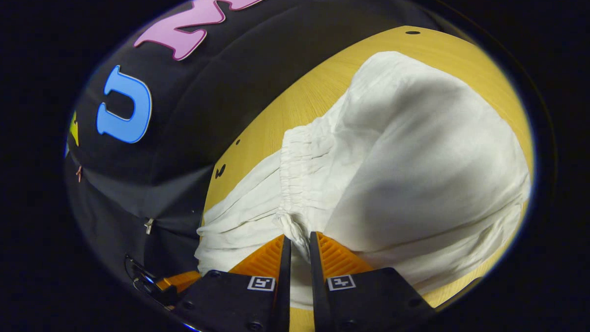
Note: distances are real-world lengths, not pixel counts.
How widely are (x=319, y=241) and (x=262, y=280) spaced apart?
6.7cm

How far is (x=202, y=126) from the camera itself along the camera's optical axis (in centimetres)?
41.3

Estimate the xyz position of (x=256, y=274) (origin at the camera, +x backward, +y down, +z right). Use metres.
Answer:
(-0.074, 0.076, -0.024)

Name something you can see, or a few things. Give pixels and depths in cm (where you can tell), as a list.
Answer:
- trousers (413, 173)
- table (314, 94)
- gathered elastic waistband (299, 178): 18.5 cm

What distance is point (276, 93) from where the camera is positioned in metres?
0.444

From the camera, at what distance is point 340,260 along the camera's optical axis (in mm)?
88

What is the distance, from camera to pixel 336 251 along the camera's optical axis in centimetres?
9.8

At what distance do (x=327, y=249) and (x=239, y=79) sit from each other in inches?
18.17

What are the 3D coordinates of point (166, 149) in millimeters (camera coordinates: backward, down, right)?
(-406, -64, -440)

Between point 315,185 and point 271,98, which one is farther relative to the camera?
point 271,98

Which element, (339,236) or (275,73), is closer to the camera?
(339,236)

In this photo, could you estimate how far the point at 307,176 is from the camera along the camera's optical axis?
0.182 metres

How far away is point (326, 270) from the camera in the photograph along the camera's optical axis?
0.080m

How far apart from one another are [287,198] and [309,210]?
0.110ft

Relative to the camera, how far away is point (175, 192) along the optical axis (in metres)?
0.522

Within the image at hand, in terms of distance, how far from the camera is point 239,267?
3.11 inches

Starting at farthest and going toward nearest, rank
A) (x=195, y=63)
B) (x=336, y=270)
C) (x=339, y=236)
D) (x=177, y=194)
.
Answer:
(x=177, y=194), (x=195, y=63), (x=339, y=236), (x=336, y=270)

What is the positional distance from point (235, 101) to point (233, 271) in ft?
1.511
